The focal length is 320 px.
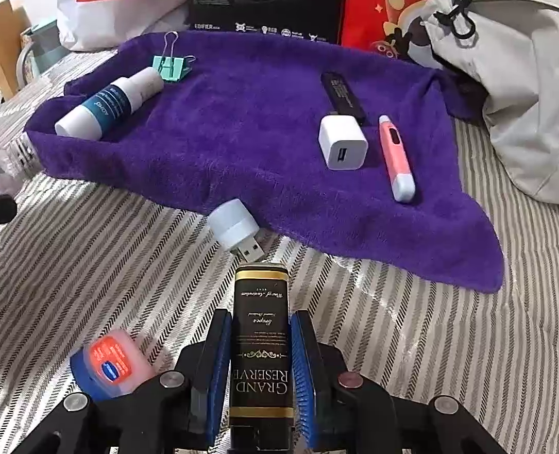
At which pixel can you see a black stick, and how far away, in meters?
[340,94], 0.258 meters

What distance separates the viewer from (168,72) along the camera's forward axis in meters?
0.285

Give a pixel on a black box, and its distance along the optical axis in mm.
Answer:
[260, 352], 109 mm

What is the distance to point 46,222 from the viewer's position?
187 millimetres

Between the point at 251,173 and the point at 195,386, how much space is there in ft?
0.376

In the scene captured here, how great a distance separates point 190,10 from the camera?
0.353 m

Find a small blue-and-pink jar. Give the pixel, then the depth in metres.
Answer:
(111, 367), 0.117 metres

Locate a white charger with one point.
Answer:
(343, 143)

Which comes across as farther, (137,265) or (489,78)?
(489,78)

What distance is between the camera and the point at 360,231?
0.538 feet

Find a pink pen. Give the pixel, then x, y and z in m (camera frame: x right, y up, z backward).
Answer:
(397, 158), at (0.081, 0.047, -0.204)

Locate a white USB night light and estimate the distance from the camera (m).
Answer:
(235, 228), 0.164 m

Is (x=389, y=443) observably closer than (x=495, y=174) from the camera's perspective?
Yes

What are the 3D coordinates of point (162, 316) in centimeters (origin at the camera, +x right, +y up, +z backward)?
(-6.1, -4.7, -15.4)

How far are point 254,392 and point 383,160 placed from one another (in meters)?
0.185

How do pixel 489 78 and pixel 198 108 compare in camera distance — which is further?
pixel 198 108

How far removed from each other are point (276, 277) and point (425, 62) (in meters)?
0.306

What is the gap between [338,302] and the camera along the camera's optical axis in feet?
0.532

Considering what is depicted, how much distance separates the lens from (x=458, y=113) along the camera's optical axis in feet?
0.894

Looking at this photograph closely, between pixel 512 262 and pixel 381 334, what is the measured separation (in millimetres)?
121

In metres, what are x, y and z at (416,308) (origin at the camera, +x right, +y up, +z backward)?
(0.075, -0.044, -0.159)

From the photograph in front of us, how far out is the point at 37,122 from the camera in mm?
205

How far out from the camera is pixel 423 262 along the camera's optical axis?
16.4 centimetres
